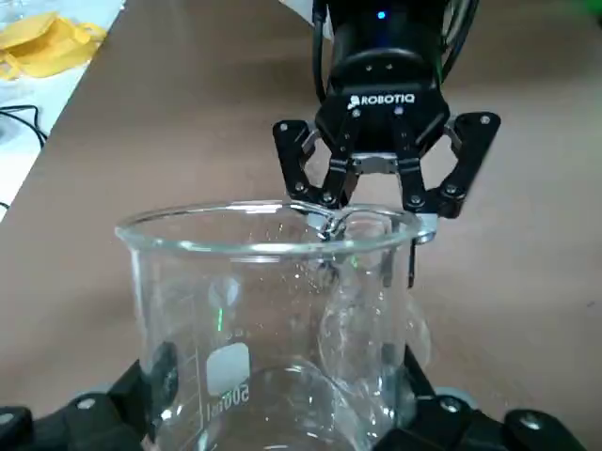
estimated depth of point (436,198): 7.7 in
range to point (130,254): 16.2 in
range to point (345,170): 8.5 in
